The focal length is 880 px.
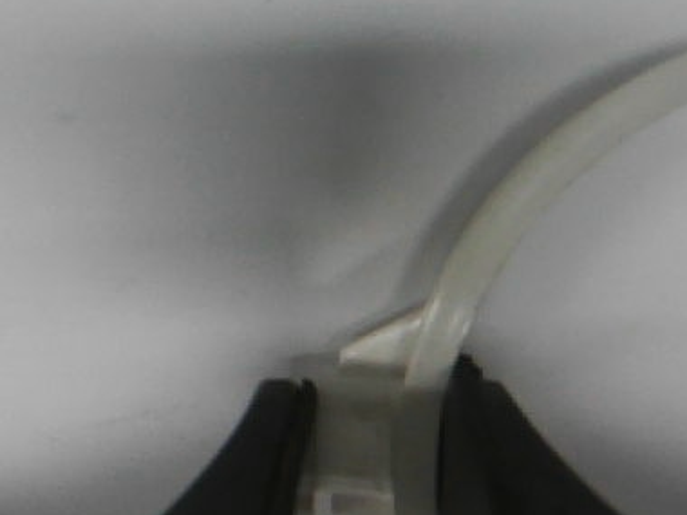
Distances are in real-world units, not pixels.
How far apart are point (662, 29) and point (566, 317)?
4.7 centimetres

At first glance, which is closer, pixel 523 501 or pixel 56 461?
pixel 523 501

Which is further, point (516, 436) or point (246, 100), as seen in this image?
point (246, 100)

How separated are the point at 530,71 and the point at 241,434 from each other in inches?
2.78

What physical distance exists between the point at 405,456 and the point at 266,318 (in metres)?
0.03

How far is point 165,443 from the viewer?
0.14 meters

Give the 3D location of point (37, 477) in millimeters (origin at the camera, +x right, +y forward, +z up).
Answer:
(-45, 135, -33)

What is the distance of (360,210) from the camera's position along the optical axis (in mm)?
136

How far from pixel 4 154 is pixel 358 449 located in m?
0.07

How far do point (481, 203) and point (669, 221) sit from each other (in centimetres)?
3.1

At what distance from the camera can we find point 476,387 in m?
0.12

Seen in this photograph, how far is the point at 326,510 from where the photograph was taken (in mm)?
138

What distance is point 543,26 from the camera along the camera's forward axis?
135 mm

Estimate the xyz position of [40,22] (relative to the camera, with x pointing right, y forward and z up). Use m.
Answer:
(-0.043, 0.129, 0.034)

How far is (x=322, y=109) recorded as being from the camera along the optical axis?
0.13 metres

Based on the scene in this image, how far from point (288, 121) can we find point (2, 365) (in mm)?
55

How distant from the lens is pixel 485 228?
0.13 meters

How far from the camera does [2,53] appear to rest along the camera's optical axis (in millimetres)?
129

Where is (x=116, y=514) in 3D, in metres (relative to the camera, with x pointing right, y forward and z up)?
(-0.034, 0.137, -0.039)

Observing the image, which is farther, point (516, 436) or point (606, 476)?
point (606, 476)

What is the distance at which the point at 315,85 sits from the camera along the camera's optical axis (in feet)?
0.44
